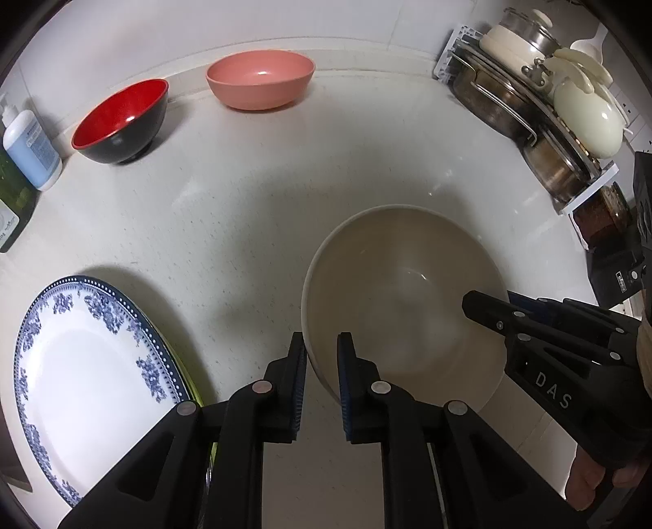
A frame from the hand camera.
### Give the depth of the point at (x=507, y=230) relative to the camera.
Maybe 23 cm.

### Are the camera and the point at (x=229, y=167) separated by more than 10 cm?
Yes.

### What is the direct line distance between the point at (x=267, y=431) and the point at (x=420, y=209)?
Just about 14 cm.

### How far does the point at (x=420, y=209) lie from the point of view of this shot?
Around 14 cm.

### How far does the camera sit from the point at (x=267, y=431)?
It's 6 cm away.

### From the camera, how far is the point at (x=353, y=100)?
Roughly 27 cm.

